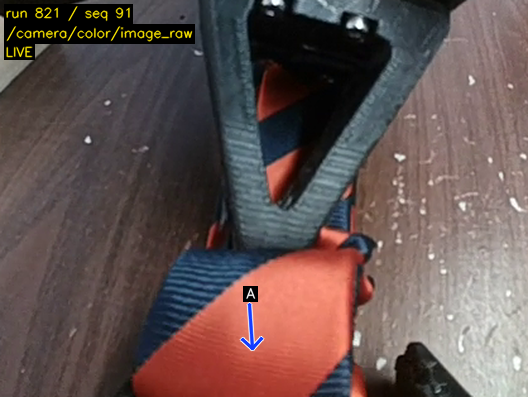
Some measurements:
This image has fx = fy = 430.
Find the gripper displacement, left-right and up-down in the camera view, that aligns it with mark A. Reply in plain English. To aim the arm at mark A, jog it 0.7 cm left and 2.8 cm up.
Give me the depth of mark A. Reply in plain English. The camera is separated from mark A by 6.6 cm.
